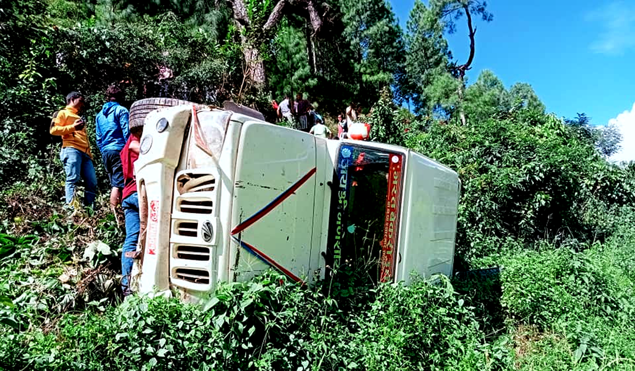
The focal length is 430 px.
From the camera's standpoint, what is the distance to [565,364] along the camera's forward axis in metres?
4.05

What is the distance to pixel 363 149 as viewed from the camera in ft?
12.6

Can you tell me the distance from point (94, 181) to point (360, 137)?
3.08m

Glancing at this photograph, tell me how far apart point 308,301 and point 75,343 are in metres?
1.55

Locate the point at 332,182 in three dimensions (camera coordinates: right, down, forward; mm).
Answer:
(129, -26, 3695)

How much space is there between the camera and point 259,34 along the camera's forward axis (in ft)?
36.2

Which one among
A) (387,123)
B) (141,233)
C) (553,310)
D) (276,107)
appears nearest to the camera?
(141,233)

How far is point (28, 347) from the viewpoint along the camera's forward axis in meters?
2.39

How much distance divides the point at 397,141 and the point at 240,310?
5767 mm

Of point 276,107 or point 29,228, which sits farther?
point 276,107

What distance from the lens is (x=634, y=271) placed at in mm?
6691

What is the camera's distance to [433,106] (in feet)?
71.6

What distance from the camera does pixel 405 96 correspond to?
2367 centimetres

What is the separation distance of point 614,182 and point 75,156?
426 inches

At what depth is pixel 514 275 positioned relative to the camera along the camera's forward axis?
5336 mm

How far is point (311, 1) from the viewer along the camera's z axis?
14.2m

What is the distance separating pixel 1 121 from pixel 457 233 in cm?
696

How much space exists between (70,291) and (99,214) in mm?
1084

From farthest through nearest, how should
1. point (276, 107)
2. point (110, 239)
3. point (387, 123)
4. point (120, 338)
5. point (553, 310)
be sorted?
point (276, 107), point (387, 123), point (553, 310), point (110, 239), point (120, 338)

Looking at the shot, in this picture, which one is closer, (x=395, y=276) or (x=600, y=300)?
(x=395, y=276)

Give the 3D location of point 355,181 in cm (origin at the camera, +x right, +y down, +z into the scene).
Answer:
(33, -3, 378)

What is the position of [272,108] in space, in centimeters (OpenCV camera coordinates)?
(-117, -199, 1097)

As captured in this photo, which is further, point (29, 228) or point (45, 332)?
point (29, 228)
